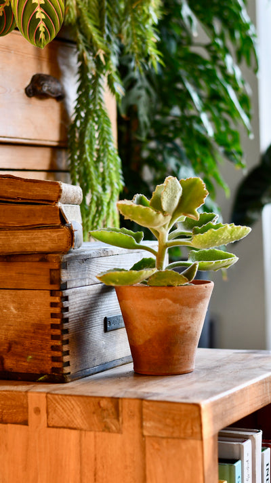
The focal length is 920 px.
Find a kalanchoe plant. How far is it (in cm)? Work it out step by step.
Pixel: (170, 233)
Edge pixels: (98, 275), (247, 226)
Span in the image = √((247 - 98)² + (275 - 226)²) = 157 px
True span ≈ 19.5 cm
Depth = focal length · true span / span in the image = 920 · 19.5 / 157 = 114.3 cm
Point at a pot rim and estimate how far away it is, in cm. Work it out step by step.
Pixel: (170, 287)
Edge pixels: (114, 287), (213, 283)
Span in the image = √((213 - 114)² + (287 - 283)²) = 99 px
True span ≈ 13.1 cm
Depth = focal length · true span / span in the image = 920 · 13.1 / 99 = 121.7 cm
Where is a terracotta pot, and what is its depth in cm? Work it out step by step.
Pixel: (164, 325)
Edge pixels: (152, 374), (174, 287)
Span in the image = √((174 - 152)² + (374 - 287)²) = 90 px
True span ≈ 11.3 cm
Depth = focal length · true span / span in the image = 920 · 11.3 / 90 = 115.5 cm
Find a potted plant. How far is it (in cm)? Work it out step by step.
Pixel: (156, 281)
Edge pixels: (156, 374), (181, 179)
Span in the image = √((181 - 156)² + (374 - 179)²) = 197 px
True span ≈ 24.7 cm
Depth = focal length · true span / span in the image = 920 · 24.7 / 197 = 115.4 cm
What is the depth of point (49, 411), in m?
1.103
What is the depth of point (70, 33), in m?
1.487
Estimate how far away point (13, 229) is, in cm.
119.0
